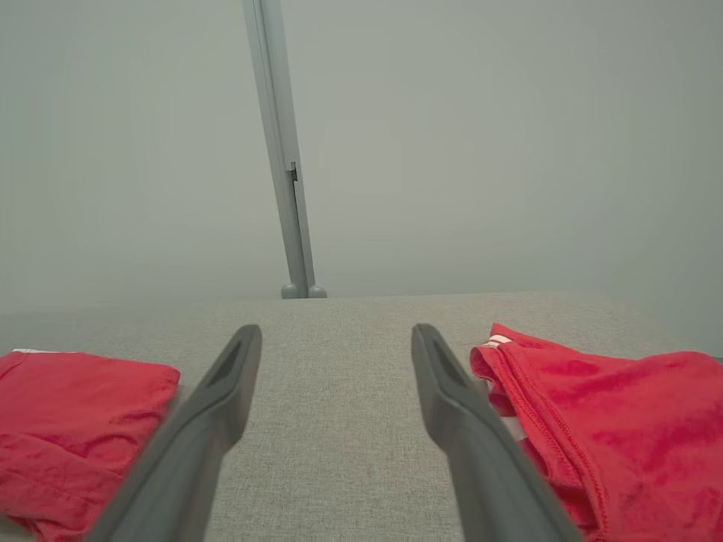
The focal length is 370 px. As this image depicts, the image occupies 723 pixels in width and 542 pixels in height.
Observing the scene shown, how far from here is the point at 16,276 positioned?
859 mm

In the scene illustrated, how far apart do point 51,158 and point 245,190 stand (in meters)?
0.420

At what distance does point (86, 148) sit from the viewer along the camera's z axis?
723 millimetres

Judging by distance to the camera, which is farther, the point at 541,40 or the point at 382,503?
the point at 541,40

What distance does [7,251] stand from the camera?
83.0cm

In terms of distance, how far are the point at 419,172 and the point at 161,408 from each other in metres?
0.582

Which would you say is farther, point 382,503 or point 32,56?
point 32,56

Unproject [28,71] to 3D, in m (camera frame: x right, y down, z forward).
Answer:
(-0.635, -0.385, 0.664)

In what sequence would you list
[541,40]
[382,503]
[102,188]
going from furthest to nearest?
[102,188]
[541,40]
[382,503]

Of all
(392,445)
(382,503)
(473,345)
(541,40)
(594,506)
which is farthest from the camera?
(541,40)

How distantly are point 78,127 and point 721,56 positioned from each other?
112.3 cm

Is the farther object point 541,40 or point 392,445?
point 541,40

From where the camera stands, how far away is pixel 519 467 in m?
0.066

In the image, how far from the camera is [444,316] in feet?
1.484

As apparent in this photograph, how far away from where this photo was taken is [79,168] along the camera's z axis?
29.18 inches

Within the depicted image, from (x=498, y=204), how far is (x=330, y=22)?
0.423 meters

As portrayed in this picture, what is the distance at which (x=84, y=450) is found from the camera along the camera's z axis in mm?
234

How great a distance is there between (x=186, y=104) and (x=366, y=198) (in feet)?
1.239

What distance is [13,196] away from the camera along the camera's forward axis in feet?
2.524

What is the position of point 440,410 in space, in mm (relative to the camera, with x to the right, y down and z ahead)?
(18, 31, 83)

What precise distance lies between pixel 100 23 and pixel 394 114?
21.26 inches

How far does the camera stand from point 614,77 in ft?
2.078

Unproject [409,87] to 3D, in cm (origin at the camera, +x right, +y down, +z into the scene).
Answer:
(7.7, -30.5, 65.2)
